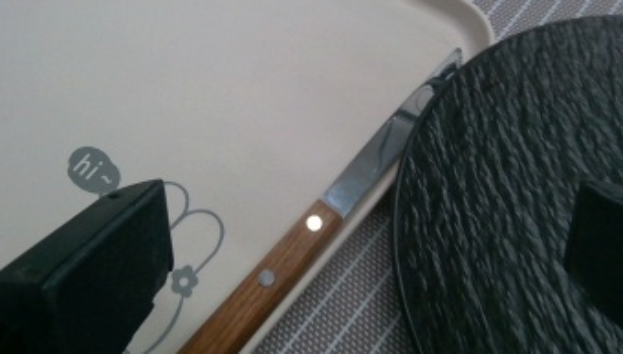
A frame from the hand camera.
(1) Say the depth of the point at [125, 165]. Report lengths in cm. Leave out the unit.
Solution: 18.9
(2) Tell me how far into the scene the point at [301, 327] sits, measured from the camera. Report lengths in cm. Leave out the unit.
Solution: 15.3
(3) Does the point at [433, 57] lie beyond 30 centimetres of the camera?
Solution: no
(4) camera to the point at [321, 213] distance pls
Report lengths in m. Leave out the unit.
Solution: 0.158
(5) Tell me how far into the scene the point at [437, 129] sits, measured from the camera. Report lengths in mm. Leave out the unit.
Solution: 157
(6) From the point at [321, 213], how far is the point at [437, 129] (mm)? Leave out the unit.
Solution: 57
